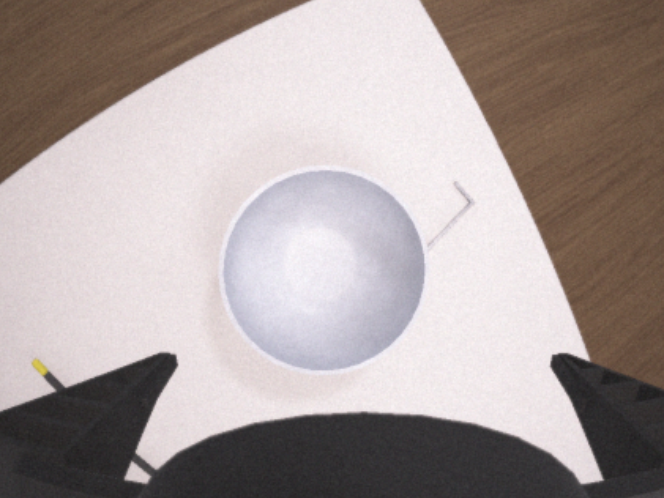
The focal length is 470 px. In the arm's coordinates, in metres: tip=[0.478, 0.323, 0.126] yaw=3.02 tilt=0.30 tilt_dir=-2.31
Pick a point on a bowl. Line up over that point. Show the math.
Bowl: pixel (324, 270)
Where the gripper would land: (311, 266)
Error right in the image ≈ 0.008 m
Error up in the image ≈ -0.003 m
Image right, in the arm's axes = (cos(yaw), sin(yaw)) = (cos(3.02), sin(3.02)) = (-0.993, 0.121)
Image up, in the arm's axes = (-sin(yaw), cos(yaw)) = (-0.121, -0.993)
Move = error right * image right + error up * image up = 0.008 * (-0.993, 0.121) + (-0.003) * (-0.121, -0.993) = (-0.008, 0.004) m
Goal = tip + move = (0.478, 0.323) + (-0.008, 0.004) = (0.470, 0.327) m
Length of the move = sqrt((-0.008)^2 + 0.004^2) = 0.009 m
Lined up before the move (within 0.02 m)? 0.009 < 0.02, so yes
